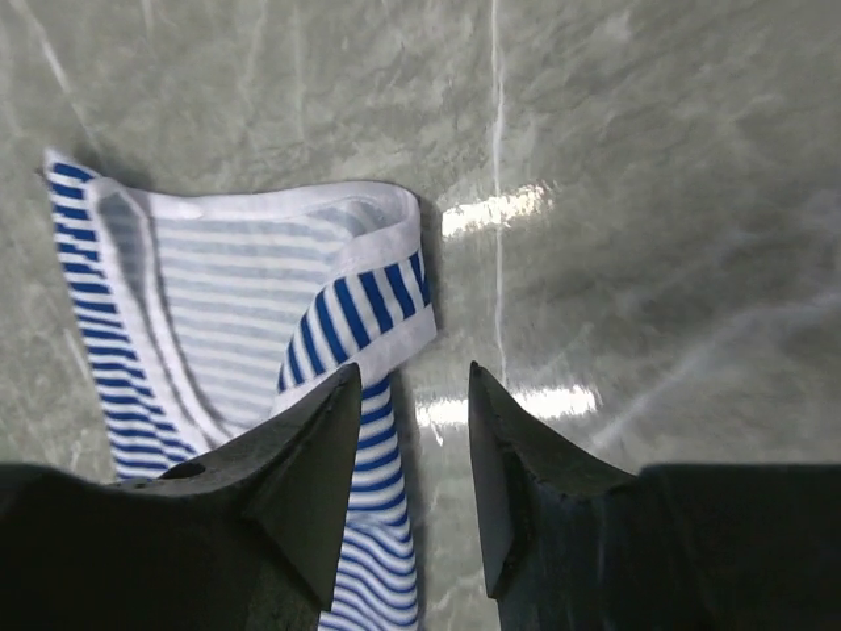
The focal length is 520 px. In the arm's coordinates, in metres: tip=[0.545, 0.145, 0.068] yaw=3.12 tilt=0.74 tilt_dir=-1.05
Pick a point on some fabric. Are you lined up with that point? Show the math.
Fabric: pixel (217, 305)
Where the gripper would land if lowered straight down: (471, 334)
Offset right in the image ≈ -0.123 m
Offset up in the image ≈ -0.002 m
Image right, in the arm's axes = (cos(yaw), sin(yaw)) = (cos(3.12), sin(3.12)) = (-1.000, 0.022)
Image up, in the arm's axes = (-sin(yaw), cos(yaw)) = (-0.022, -1.000)
Move = offset right × image right + offset up × image up = -0.123 × (-1.000, 0.022) + (-0.002) × (-0.022, -1.000) = (0.123, -0.001) m
New position = tip + move = (0.545, 0.145) + (0.123, -0.001) = (0.668, 0.144) m
Distance to move = √(0.123² + (-0.001)²) = 0.123 m
Lined up (within 0.02 m)? 0.123 ≥ 0.02, so no
